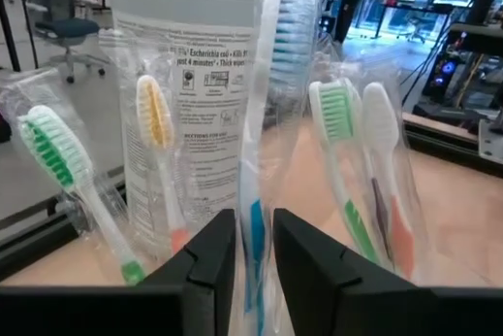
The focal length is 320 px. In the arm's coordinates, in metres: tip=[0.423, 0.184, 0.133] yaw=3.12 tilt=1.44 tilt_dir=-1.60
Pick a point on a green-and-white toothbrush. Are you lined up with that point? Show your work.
Green-and-white toothbrush: pixel (53, 145)
Spot straight below the gripper: (252, 219)
Error right in the image ≈ -0.063 m
Error up in the image ≈ -0.003 m
Image right, in the arm's axes = (cos(yaw), sin(yaw)) = (cos(3.12), sin(3.12)) = (-1.000, 0.022)
Image up, in the arm's axes = (-sin(yaw), cos(yaw)) = (-0.022, -1.000)
Move = error right × image right + error up × image up = -0.063 × (-1.000, 0.022) + (-0.003) × (-0.022, -1.000) = (0.063, 0.002) m
Target = tip + move = (0.423, 0.184) + (0.063, 0.002) = (0.486, 0.186) m
Length of the move = √(0.063² + 0.002²) = 0.063 m
Lined up (within 0.02 m)? 0.063 ≥ 0.02, so no
